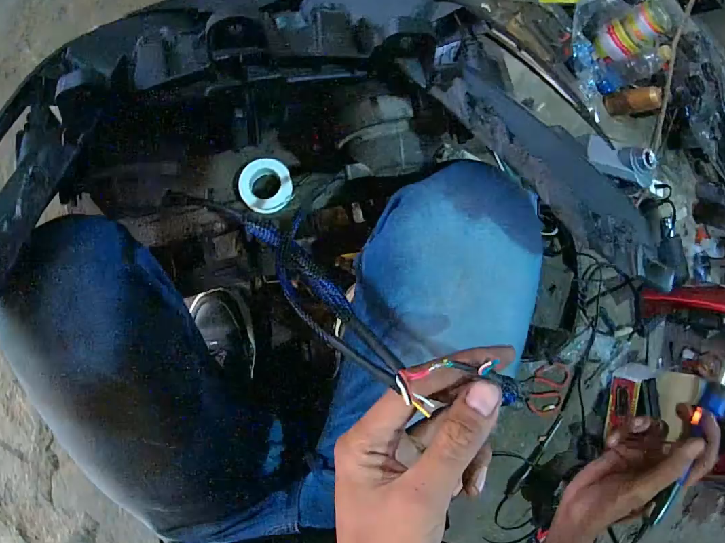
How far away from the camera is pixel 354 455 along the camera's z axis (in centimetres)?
19.0

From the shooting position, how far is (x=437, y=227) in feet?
0.748

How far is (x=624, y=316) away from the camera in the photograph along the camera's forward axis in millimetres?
737

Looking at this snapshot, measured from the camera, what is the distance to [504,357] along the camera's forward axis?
19.2 cm

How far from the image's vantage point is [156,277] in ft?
0.846

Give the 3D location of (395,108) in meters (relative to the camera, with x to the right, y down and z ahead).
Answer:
(0.017, -0.086, 0.207)

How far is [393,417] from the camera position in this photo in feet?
0.655

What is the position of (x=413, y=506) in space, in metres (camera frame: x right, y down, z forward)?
(0.023, 0.105, 0.165)

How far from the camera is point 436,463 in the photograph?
17.1cm

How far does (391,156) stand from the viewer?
231 millimetres

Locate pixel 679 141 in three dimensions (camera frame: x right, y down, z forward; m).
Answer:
(0.780, -0.339, 0.773)

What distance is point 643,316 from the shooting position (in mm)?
745
